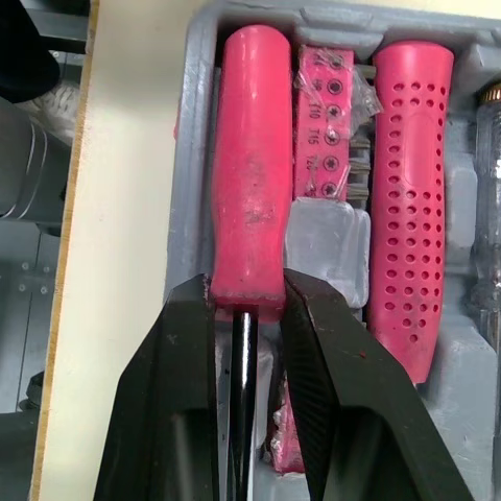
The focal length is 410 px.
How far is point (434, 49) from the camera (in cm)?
12.0
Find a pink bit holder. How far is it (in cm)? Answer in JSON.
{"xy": [326, 116], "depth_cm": 12.0}
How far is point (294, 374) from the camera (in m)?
0.08
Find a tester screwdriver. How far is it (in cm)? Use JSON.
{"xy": [499, 209], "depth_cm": 12.5}
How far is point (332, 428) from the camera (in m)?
0.06
